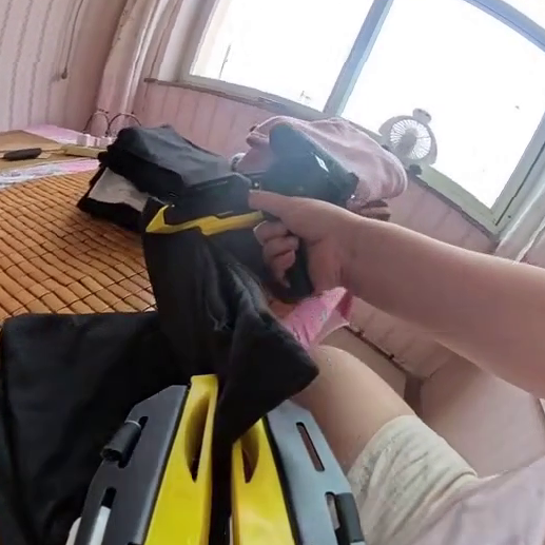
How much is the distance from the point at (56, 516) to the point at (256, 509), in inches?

9.6 inches

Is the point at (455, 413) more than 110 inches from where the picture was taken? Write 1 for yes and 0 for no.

0

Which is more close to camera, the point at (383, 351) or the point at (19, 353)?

the point at (19, 353)

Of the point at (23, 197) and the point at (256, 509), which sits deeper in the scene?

the point at (23, 197)

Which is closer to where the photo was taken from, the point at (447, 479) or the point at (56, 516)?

the point at (56, 516)

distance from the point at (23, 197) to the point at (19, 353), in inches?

23.5 inches

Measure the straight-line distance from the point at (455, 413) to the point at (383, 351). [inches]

25.6 inches

